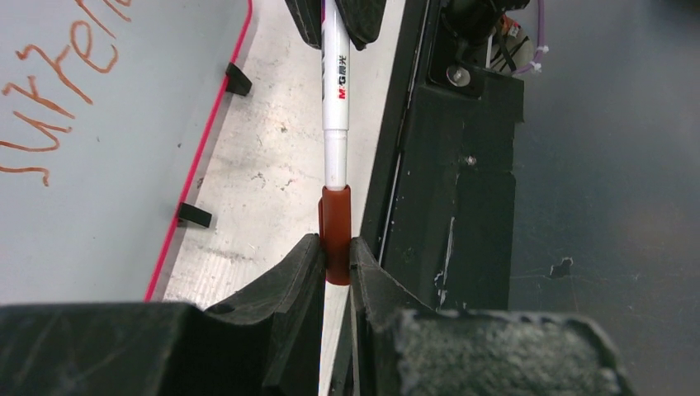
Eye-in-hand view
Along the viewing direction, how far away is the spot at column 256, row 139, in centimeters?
35.2 centimeters.
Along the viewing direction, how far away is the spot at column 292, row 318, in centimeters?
7.6 centimeters.
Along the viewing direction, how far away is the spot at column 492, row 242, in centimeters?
37.2 centimeters.
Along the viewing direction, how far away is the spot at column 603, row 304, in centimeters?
38.0 centimeters.
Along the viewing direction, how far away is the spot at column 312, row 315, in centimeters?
11.2 centimeters.
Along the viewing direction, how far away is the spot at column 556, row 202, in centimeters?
40.3 centimeters.
